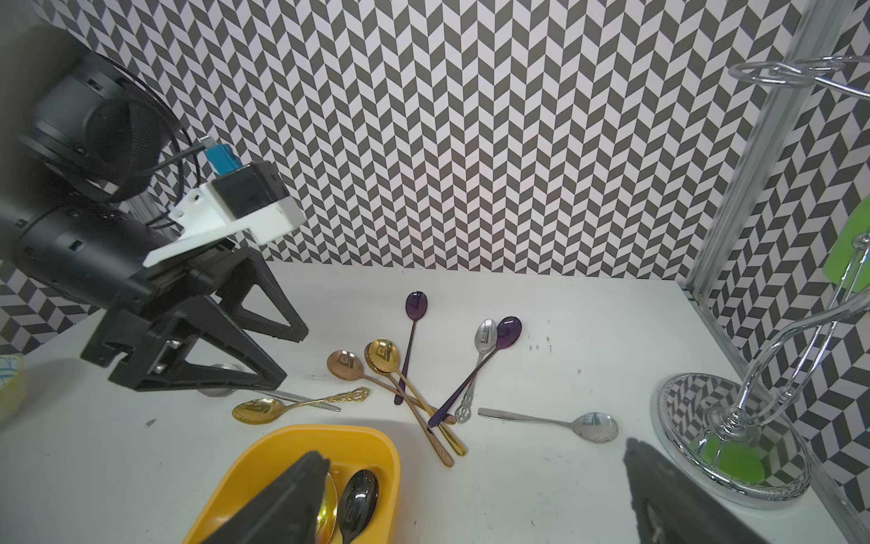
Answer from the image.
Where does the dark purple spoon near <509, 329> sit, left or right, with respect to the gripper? Right.
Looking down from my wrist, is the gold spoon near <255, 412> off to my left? yes
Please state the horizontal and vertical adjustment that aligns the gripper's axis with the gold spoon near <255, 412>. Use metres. Move 0.259 metres left and 0.226 metres down.
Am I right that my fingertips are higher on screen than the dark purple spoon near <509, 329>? No.
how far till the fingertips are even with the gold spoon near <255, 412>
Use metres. 0.217 metres forward.
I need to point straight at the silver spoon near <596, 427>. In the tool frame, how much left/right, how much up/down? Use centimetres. Move 17.3 centimetres right and 23.0 centimetres down.
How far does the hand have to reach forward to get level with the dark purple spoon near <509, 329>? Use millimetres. About 348 millimetres.
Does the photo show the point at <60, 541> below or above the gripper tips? In the photo, the point at <60, 541> is below the gripper tips.
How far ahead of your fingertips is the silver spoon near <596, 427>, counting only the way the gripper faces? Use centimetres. About 20.3 centimetres, forward only.
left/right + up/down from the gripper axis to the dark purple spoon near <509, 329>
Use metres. Shift 0.086 metres right and 0.195 metres down.
